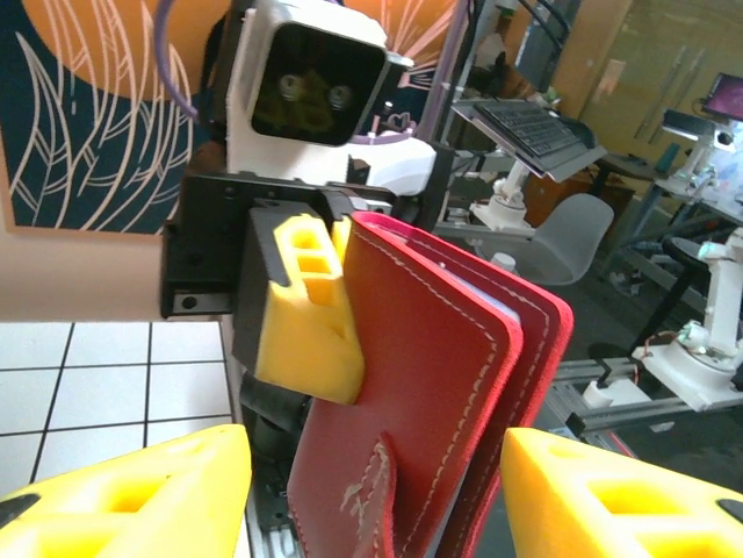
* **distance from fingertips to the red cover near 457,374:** 23 millimetres
